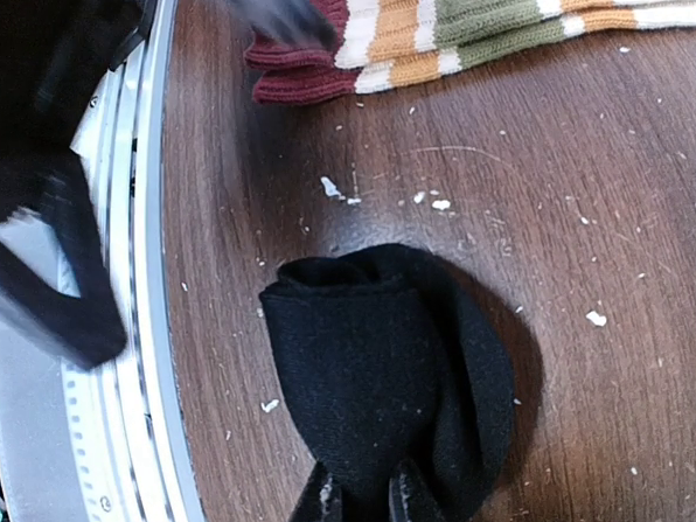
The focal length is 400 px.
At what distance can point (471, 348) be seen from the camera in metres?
0.084

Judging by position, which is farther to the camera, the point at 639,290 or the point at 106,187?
the point at 106,187

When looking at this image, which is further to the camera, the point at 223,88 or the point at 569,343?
the point at 223,88

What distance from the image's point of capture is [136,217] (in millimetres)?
185

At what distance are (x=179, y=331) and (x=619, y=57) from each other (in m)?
0.183

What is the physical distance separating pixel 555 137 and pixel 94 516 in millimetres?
314

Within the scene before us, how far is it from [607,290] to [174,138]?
189mm

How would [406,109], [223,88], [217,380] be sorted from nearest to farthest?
[406,109]
[217,380]
[223,88]

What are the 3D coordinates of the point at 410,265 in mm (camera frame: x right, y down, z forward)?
(16, 1, 101)

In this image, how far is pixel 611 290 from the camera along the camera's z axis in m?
0.079

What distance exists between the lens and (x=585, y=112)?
8.6cm

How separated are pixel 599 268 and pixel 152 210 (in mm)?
185

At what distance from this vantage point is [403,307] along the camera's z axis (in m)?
0.084

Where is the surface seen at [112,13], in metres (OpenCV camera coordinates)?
(-0.067, -0.069, 0.083)

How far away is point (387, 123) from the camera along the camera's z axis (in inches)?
4.57

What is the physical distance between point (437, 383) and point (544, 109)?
7.5cm

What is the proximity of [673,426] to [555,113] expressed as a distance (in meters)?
0.085

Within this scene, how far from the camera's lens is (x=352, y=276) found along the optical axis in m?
0.098

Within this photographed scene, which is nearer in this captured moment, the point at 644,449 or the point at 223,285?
the point at 644,449

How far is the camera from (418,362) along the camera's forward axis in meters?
0.080

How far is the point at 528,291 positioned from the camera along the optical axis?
0.294 ft

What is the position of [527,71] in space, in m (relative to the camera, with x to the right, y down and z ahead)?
(0.050, -0.053, 0.095)

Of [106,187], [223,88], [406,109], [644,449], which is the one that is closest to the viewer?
[644,449]
